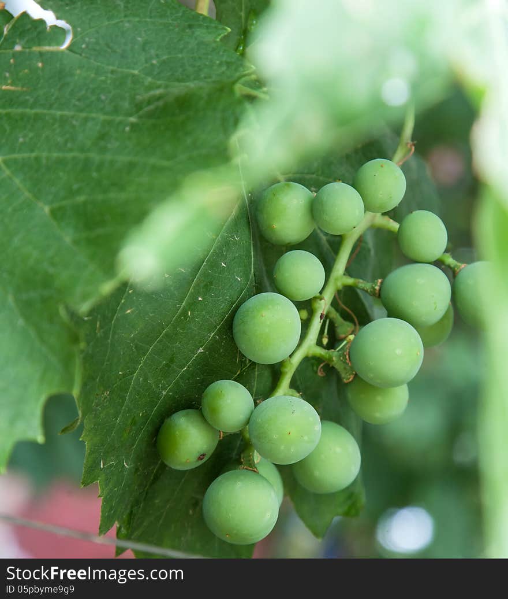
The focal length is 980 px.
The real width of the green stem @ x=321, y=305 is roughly 0.003 m.
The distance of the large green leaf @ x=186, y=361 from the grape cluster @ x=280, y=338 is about 0.018 m.
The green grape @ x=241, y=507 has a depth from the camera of 0.173 m.
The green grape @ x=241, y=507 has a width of 0.013 m.
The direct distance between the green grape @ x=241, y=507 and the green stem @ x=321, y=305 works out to 0.040 m.
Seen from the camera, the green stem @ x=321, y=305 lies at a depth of 0.185 m.
